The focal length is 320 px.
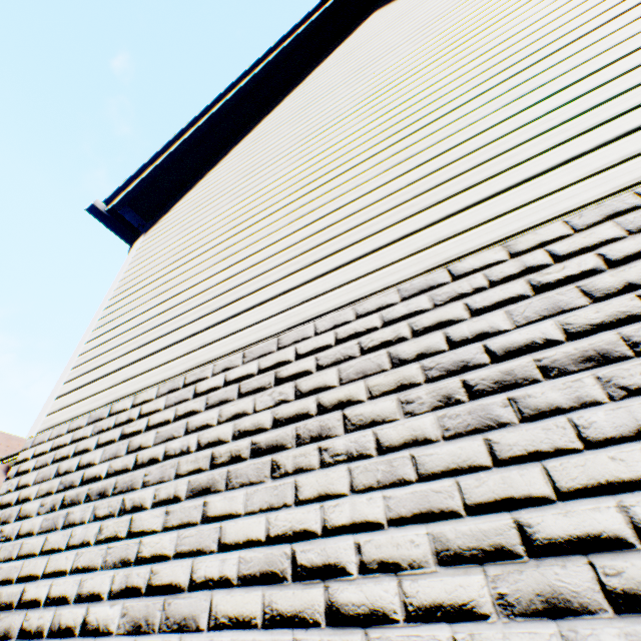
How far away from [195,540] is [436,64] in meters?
4.18

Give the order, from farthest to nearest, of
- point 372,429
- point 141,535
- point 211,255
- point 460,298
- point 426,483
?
1. point 211,255
2. point 141,535
3. point 460,298
4. point 372,429
5. point 426,483

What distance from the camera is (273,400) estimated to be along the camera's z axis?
1669 millimetres

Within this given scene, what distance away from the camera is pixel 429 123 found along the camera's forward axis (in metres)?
2.51

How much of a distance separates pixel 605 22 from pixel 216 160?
4.85 m

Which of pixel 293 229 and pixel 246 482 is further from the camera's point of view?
pixel 293 229

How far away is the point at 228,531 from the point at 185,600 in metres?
0.28

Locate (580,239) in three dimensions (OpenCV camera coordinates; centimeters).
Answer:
(108, -34, 133)

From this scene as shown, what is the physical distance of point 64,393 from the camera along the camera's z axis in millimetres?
3027

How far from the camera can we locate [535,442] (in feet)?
3.34

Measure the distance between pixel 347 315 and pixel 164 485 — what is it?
1331mm

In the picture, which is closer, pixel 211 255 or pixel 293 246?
pixel 293 246

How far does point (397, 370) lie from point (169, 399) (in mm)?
1553

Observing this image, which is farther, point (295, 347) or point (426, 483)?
point (295, 347)

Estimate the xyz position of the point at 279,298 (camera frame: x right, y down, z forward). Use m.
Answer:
(-0.27, -0.15, 2.16)

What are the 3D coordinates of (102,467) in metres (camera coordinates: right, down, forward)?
(-1.41, 0.95, 2.07)

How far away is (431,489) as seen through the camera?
3.57 ft

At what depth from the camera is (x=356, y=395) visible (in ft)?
4.73

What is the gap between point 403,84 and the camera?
3215 mm

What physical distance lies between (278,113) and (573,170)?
15.4 ft

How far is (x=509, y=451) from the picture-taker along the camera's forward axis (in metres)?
1.04

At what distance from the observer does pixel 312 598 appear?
1.08m

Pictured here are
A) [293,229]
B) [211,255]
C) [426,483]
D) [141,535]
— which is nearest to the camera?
[426,483]
